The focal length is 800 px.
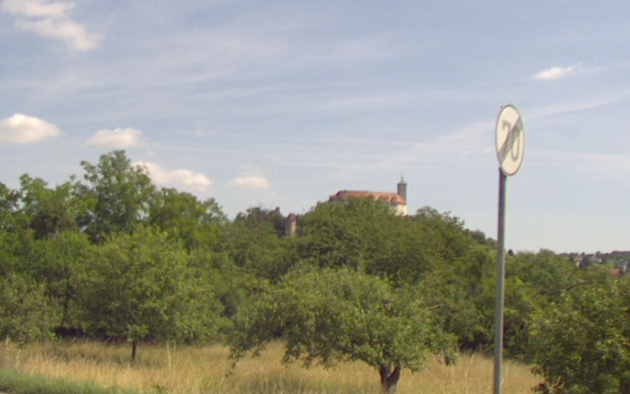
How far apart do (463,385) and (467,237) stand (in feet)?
134

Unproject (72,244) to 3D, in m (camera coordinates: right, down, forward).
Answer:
(-12.79, 2.39, 41.13)

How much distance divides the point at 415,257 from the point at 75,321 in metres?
32.4

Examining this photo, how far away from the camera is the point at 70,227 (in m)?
45.5

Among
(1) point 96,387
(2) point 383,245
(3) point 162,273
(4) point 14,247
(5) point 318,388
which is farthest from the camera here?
(2) point 383,245

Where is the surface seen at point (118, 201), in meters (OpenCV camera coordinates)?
(-13.44, 0.23, 54.11)

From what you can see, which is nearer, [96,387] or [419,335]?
[96,387]

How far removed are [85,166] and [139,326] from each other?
32.5 meters

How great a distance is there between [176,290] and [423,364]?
10.2 meters

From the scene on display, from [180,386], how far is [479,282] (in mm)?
38749

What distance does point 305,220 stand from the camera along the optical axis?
70.5 metres

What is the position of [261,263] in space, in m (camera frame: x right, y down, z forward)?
(-4.77, 5.78, 71.78)

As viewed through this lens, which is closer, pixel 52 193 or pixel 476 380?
pixel 476 380

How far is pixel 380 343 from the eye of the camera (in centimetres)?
2111

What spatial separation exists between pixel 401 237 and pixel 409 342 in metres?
45.7

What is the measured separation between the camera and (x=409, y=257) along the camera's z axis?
2407 inches

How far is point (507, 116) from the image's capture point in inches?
277

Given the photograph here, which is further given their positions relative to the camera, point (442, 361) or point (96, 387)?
point (442, 361)

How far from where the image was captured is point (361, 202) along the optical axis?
72.3m

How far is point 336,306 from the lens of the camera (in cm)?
1940

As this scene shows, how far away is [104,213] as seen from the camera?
53898mm

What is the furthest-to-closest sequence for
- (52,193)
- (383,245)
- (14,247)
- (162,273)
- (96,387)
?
(383,245) → (52,193) → (14,247) → (162,273) → (96,387)

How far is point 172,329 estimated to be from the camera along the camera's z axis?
2890 cm
